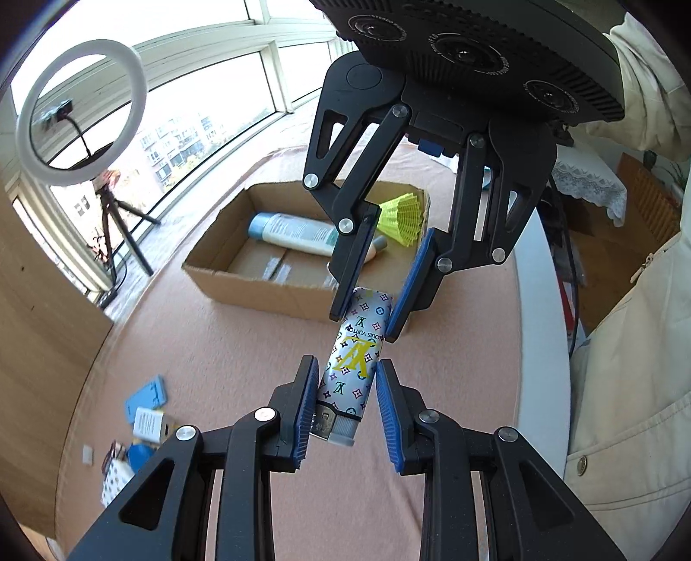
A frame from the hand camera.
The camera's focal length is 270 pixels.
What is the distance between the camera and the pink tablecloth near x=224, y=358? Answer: 0.263m
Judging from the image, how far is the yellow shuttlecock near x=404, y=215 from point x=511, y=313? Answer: 0.159m
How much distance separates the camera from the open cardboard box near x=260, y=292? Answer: 0.251m
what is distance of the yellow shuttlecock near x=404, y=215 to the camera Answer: 0.284m
